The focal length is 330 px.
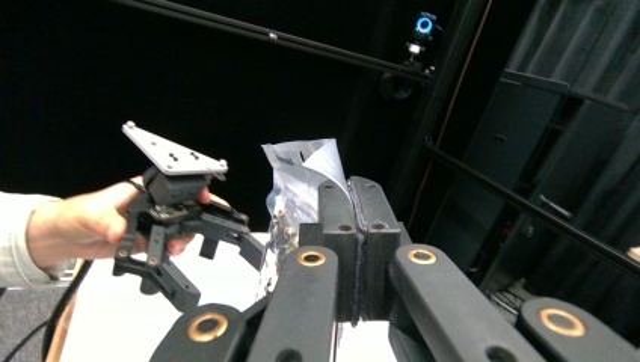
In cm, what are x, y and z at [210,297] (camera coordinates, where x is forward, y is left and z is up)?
(50.4, 16.8, -18.1)

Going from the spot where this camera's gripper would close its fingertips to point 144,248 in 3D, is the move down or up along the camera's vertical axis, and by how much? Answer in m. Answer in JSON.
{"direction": "down", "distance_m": 0.052}

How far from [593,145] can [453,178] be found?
67.0cm

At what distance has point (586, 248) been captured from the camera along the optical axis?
951 mm

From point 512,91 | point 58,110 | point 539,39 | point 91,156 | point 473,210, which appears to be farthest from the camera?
point 539,39

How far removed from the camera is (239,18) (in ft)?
3.605

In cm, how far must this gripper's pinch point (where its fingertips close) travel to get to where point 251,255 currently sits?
23.1

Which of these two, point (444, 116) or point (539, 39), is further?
point (539, 39)

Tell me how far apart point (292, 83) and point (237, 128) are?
0.279 metres

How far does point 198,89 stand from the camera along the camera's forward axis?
116.7cm

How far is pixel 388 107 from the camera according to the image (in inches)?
60.45

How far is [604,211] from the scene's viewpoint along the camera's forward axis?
176.5 cm

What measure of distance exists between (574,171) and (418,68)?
0.931m

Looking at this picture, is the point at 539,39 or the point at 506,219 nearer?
the point at 506,219

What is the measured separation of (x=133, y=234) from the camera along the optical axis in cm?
27.0

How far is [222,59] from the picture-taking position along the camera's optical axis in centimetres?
114.7

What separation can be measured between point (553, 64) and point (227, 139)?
186.9cm

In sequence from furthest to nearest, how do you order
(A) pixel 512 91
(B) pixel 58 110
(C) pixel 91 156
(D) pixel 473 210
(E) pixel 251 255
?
(D) pixel 473 210
(A) pixel 512 91
(C) pixel 91 156
(B) pixel 58 110
(E) pixel 251 255

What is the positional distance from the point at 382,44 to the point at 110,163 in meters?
1.143

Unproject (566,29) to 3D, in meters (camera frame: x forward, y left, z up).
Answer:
(1.810, -1.375, 0.843)

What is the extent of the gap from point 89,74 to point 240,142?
0.537m

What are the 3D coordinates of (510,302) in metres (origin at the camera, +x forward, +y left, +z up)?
(1.881, -1.105, -0.703)

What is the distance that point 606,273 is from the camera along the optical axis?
171.5cm

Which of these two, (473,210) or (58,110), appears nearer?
(58,110)

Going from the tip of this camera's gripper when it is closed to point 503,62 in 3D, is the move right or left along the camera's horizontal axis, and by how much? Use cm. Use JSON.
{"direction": "right", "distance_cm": 72.2}

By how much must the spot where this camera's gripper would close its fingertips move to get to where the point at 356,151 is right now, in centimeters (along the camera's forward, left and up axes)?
(146.7, -17.1, 14.7)

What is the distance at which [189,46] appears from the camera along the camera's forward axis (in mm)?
1087
